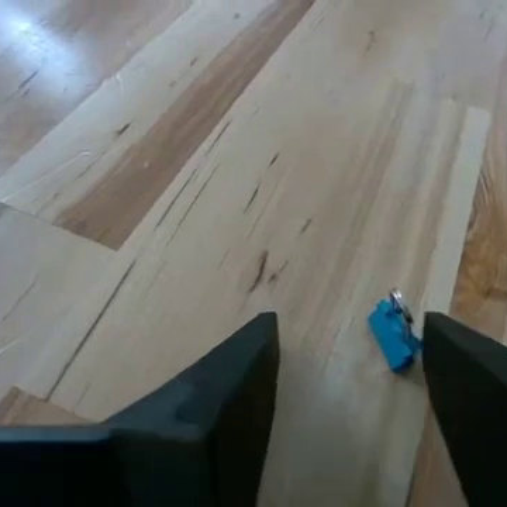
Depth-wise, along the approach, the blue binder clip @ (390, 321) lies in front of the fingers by 11 millimeters.
